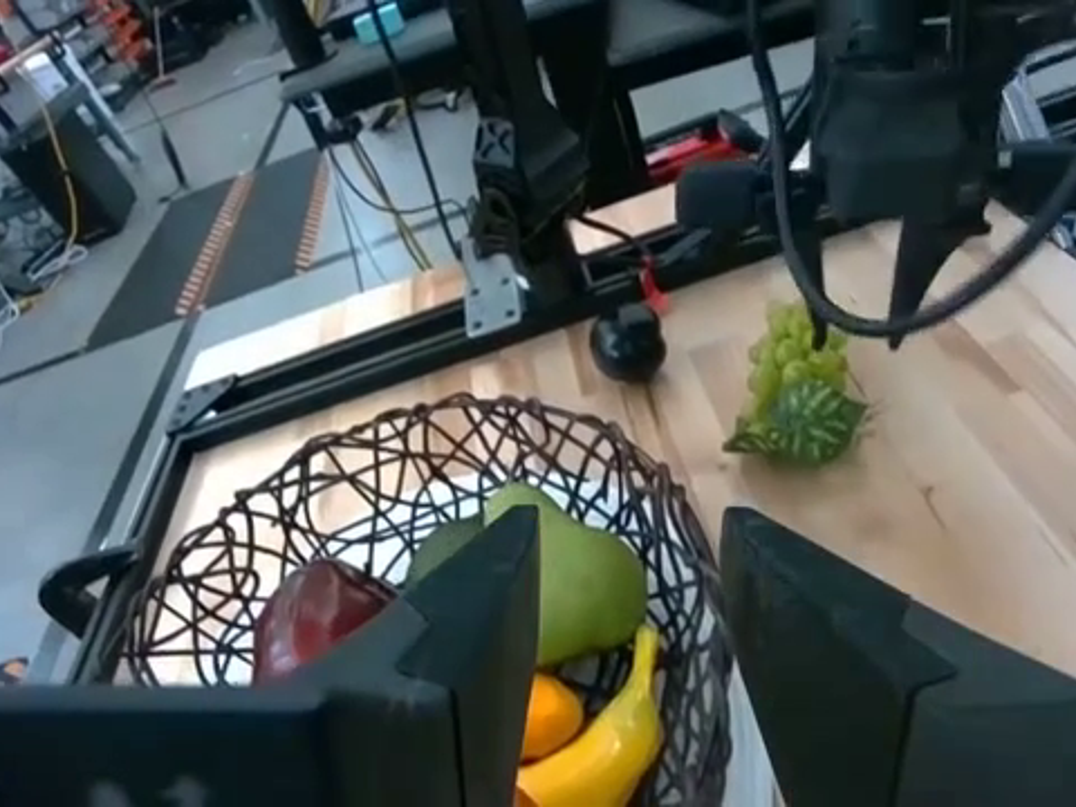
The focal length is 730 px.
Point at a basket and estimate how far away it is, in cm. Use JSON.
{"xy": [397, 474], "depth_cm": 53.8}
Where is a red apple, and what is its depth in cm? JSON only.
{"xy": [328, 597], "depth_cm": 37.4}
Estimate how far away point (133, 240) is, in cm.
355.0
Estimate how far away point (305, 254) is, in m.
2.85
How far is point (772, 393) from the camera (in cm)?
43.7
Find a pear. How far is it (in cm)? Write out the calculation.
Position in the image: (592, 572)
Opposite edges: (544, 491), (603, 649)
Size in pixels = √((603 - 544)² + (649 - 491)²) = 169 px
Physical size ≈ 8.1 cm
Depth = focal length · physical size / size in pixels = 730 · 8.1 / 169 = 35.0 cm
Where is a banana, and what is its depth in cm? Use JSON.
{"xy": [588, 774], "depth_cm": 30.3}
